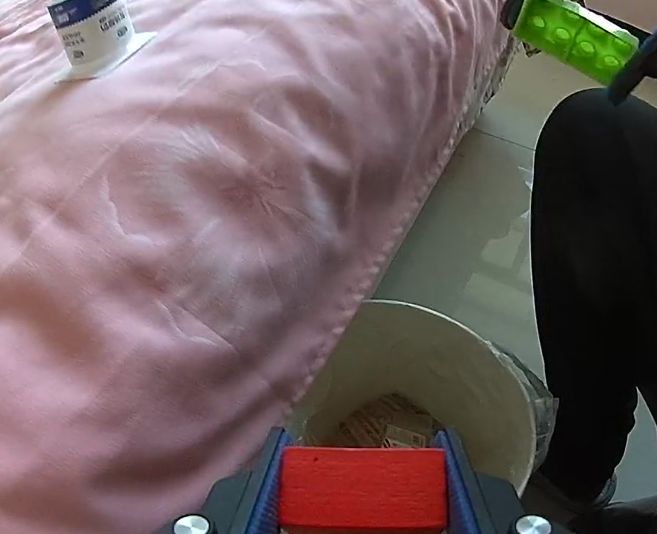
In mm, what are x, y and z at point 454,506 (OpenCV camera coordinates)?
(27, 51, 86)

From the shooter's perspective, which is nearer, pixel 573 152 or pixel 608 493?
pixel 573 152

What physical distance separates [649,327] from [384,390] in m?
0.374

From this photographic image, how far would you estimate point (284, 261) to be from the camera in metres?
0.233

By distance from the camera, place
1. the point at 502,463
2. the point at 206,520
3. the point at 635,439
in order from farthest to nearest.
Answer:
the point at 635,439, the point at 502,463, the point at 206,520

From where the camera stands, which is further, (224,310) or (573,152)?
(573,152)

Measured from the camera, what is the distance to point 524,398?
0.354 metres

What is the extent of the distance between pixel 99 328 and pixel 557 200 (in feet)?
1.195

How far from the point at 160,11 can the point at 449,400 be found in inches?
19.53

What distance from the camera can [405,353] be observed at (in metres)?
0.486

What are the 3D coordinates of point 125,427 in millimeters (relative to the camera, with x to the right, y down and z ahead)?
(-85, 63, 166)

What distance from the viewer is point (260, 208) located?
0.224 m

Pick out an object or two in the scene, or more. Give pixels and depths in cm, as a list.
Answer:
- waste bin (512, 386): 36.8 cm
- red block (363, 487): 9.5 cm
- pink bed (139, 207): 19.5 cm

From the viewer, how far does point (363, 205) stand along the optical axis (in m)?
0.292

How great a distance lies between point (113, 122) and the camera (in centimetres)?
21.3

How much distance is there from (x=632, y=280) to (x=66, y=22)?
44.0 centimetres

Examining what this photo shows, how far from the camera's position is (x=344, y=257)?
292mm

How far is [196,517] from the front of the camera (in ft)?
0.249
